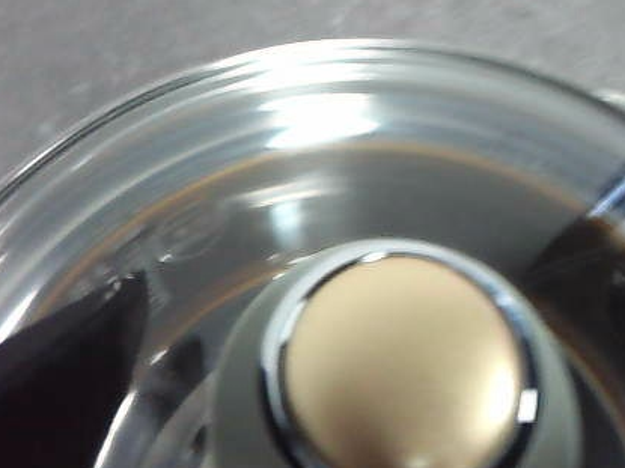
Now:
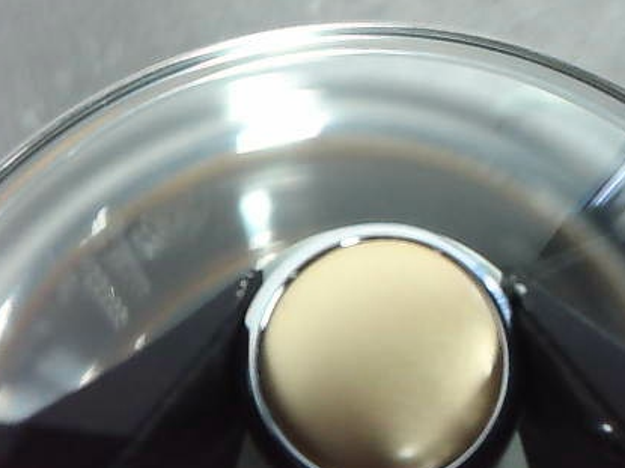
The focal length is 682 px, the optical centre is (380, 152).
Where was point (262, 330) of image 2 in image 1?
moved
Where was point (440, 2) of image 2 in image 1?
[467, 17]
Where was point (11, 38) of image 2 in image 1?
[27, 50]
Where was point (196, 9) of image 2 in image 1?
[217, 23]
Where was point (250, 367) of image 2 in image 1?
moved
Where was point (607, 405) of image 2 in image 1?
on the gripper
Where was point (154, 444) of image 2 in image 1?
on the gripper
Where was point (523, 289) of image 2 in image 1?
moved
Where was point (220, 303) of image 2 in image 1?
on the gripper
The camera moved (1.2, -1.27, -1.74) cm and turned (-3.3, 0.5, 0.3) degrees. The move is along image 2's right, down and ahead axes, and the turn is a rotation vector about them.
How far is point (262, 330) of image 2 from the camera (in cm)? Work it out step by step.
Same point in image 1: it moved, so can't triangulate
Depth ≈ 10.5 cm
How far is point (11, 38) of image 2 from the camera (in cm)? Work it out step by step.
Same point in image 1: (27, 50)
Lens distortion: small
With the camera's turn undone = (27, 50) rotated by (3.3, -0.5, -0.3) degrees = (15, 11)
Parallax in y = 11 − 38 = -27 px
Pixels from centre = 11 − 152 = -141 px
Depth = (focal length × move down − pixels from centre × move ahead) / parallax = (682 × (-1.27) − (-141) × (-1.74)) / (-27) = (-866.14 − 245.34) / (-27) = -1111.48 / (-27) = 41.2 cm
